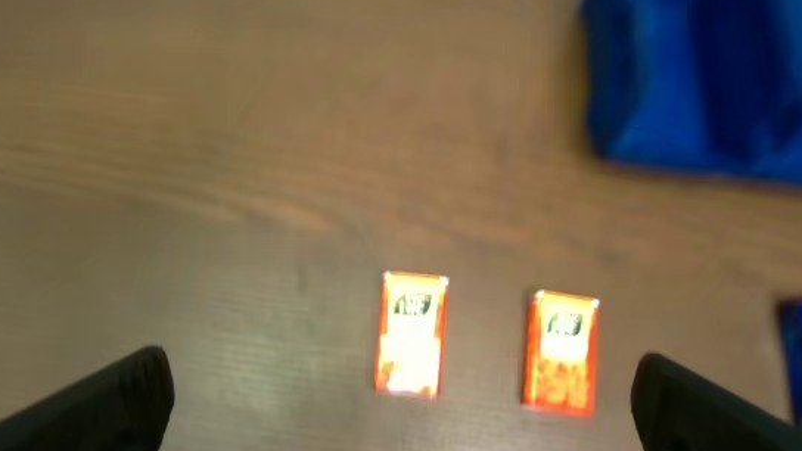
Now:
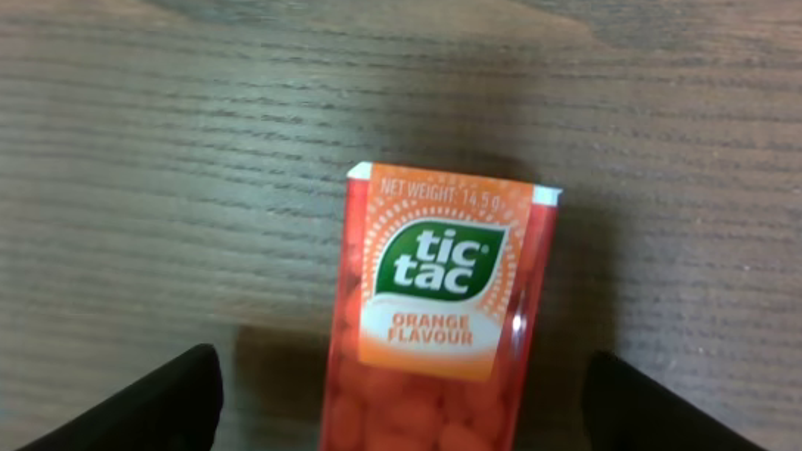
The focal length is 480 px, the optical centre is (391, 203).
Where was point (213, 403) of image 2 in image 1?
on the gripper
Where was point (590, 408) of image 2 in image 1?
on the gripper
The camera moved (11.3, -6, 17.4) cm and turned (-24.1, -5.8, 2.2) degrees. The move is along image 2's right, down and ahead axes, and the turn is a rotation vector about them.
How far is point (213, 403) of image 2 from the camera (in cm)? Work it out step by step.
In image 1: it moves with the camera, so can't triangulate
Depth by eye ≈ 10.0 cm
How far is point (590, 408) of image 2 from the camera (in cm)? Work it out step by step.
In image 1: it moves with the camera, so can't triangulate
Depth by eye ≈ 8.7 cm
